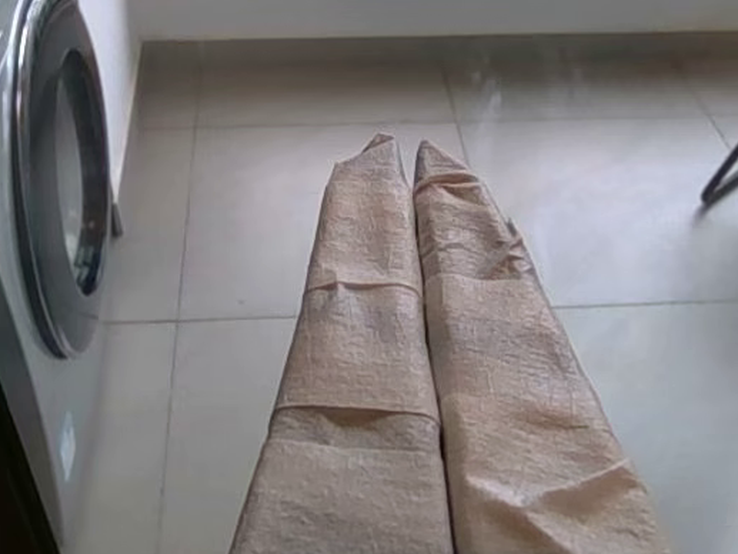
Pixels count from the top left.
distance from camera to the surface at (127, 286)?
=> 1.70 meters
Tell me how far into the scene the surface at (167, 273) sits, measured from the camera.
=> 1.73 meters
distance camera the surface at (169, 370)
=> 1.57 meters
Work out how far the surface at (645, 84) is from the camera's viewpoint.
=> 2.21 meters
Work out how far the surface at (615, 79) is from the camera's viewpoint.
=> 2.22 meters
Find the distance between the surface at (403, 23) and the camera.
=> 2.22 meters
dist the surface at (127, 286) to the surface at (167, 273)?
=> 0.08 meters
